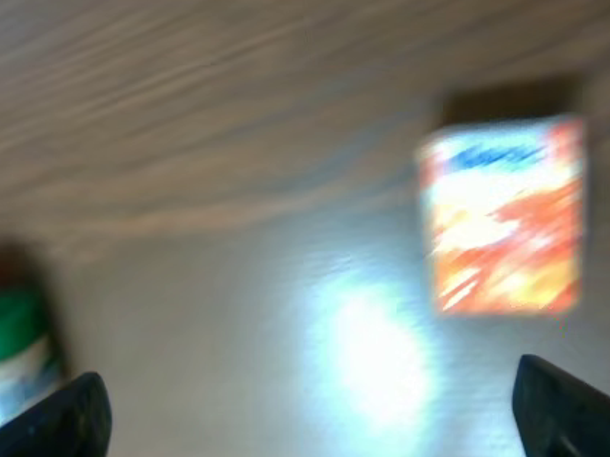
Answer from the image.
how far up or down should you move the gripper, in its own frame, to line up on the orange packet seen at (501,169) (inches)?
up: 0.9 inches
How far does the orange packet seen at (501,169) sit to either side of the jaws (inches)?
right: 2.8 inches
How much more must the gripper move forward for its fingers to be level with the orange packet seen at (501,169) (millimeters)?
90 millimeters
